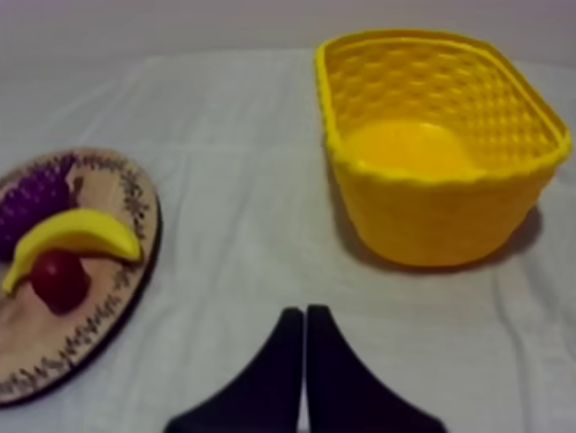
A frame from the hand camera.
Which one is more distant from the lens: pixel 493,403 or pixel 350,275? pixel 350,275
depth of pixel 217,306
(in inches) 13.2
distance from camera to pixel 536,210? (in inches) 14.7
